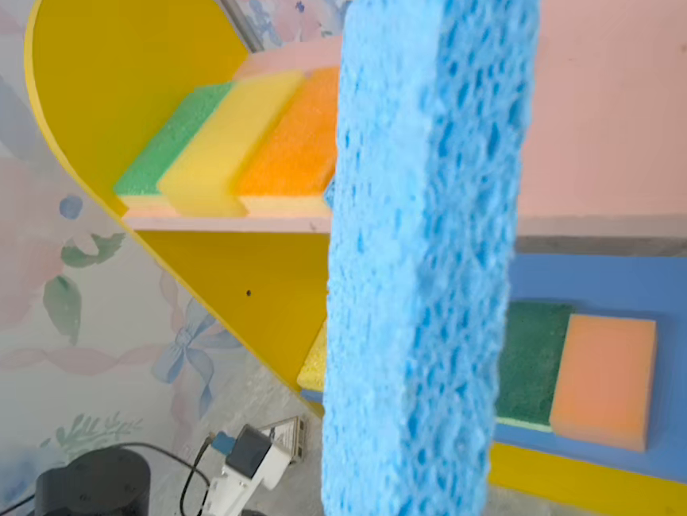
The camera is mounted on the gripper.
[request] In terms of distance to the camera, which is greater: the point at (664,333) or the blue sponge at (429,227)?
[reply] point at (664,333)
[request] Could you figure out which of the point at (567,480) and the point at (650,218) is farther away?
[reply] point at (567,480)
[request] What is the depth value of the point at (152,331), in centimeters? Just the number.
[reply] 85.5
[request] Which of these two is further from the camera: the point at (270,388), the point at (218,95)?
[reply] point at (270,388)
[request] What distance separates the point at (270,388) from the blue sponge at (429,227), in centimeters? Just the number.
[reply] 79.8
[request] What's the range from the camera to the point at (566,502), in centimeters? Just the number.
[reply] 51.2
